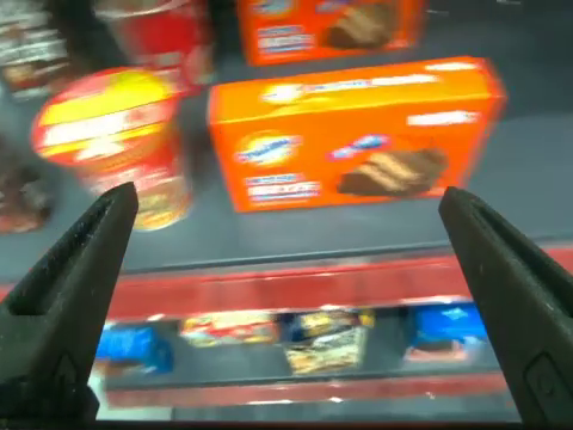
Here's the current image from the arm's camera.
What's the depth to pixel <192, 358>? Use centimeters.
About 65.5 centimetres.
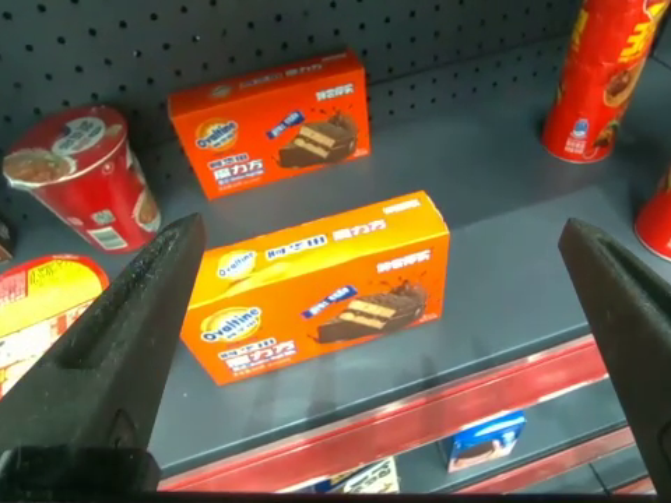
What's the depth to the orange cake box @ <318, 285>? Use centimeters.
About 27.7 centimetres.
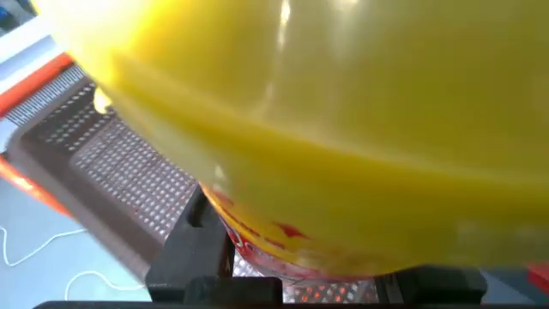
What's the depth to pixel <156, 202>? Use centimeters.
About 40.6 centimetres.
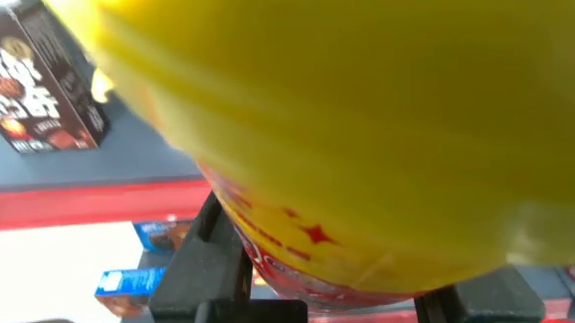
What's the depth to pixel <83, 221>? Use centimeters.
About 34.3 centimetres.
